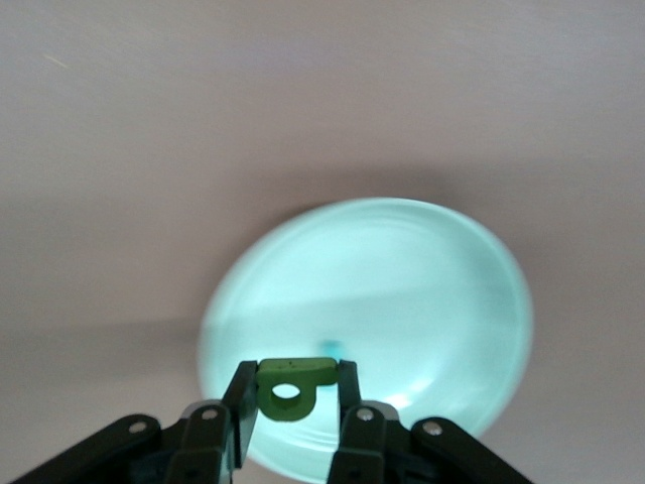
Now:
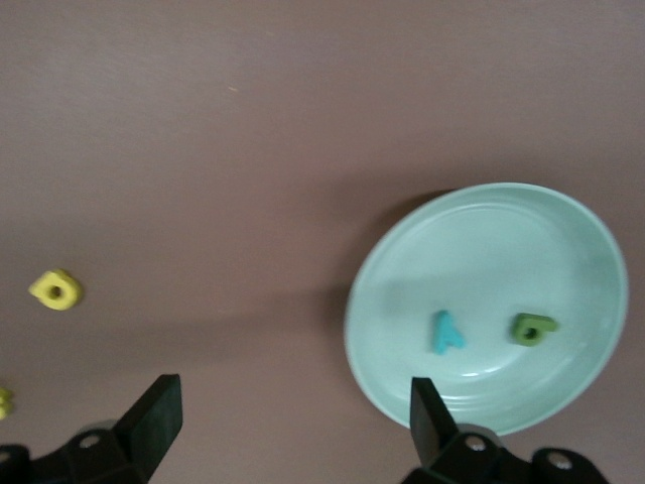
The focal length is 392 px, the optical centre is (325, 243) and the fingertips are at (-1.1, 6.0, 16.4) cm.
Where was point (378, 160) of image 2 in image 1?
[249, 163]
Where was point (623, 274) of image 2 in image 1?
[522, 306]
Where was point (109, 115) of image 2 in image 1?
out of view
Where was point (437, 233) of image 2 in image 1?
[321, 252]
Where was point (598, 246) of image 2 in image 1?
[496, 274]
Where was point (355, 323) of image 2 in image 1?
[217, 358]
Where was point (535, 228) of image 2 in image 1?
[432, 251]
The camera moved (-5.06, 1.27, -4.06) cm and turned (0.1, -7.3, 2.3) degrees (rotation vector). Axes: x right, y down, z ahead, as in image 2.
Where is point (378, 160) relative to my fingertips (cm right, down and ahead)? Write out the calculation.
Match in image 1: (249, 163)
Lens distortion: small
Corrected for the turn = (249, 163) rotated by (-0.1, 7.3, -2.3) degrees = (297, 167)
Disparity in x = 297 - 378 = -81 px
Pixels from centre = 297 - 325 = -28 px
Depth = (focal length · move right - pixels from centre · move ahead) / disparity = (392 · (-5.06) - (-28) · (-4.06)) / (-81) = (-1983.52 - 113.68) / (-81) = -2097.2 / (-81) = 25.9 cm
Right of the camera = (x - centre x) · depth / focal length = (378 - 325) · 25.9 / 392 = 3.5 cm
Down from the camera = (y - centre y) · depth / focal length = (160 - 243) · 25.9 / 392 = -5.5 cm
Offset = (right, down, depth) - fingertips = (3.5, -5.5, 25.9) - (-1.1, 6.0, 16.4) = (4.6, -11.5, 9.5) cm
Between the fingers? no
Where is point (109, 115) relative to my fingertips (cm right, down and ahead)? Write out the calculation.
Match in image 1: out of view, so can't triangulate
Depth ≈ 24.5 cm
Right of the camera ≈ -13.7 cm
Down from the camera ≈ -8.1 cm
Offset = (right, down, depth) - fingertips = (-13.7, -8.1, 24.5) - (-1.1, 6.0, 16.4) = (-12.6, -14.1, 8.1) cm
Between the fingers? no
